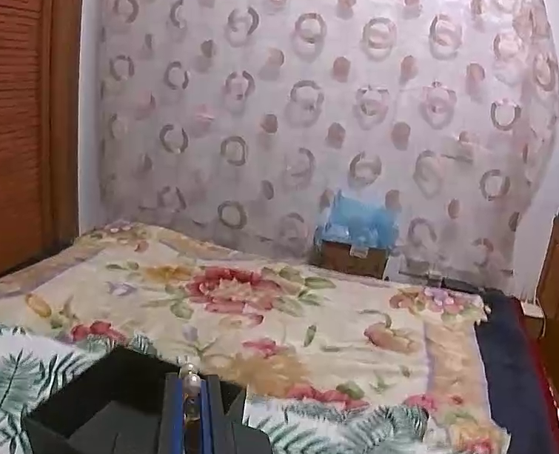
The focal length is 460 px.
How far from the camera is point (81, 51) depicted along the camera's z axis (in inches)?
84.39

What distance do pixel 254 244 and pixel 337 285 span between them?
3.124 feet

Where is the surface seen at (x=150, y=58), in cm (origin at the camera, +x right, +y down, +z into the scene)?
(-61.9, -87.5, 215.1)

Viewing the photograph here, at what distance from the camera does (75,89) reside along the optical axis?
2106 mm

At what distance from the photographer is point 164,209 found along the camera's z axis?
234.4 cm

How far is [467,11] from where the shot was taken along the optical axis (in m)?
1.823

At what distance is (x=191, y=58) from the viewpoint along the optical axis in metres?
2.120

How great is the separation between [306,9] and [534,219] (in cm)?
145.4

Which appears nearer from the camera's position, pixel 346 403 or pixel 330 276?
pixel 346 403

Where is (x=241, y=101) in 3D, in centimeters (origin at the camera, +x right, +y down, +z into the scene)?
(-16.6, -60.2, 213.6)

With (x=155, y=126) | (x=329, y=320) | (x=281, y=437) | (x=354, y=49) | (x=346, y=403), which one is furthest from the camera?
(x=155, y=126)

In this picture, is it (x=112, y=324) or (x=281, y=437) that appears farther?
(x=112, y=324)

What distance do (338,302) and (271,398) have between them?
1.704 feet

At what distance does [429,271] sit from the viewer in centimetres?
213.0

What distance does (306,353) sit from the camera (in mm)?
1026

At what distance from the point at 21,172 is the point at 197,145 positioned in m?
1.101

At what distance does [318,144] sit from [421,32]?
2.431 ft

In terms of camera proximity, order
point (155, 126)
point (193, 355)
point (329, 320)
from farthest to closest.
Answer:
point (155, 126) → point (329, 320) → point (193, 355)

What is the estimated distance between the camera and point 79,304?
1049 mm

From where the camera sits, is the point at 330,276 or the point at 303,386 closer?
the point at 303,386

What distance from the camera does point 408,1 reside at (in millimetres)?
1876

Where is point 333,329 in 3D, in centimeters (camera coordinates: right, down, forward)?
(14.4, 26.1, 115.7)

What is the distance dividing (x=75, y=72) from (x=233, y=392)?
87.78 inches
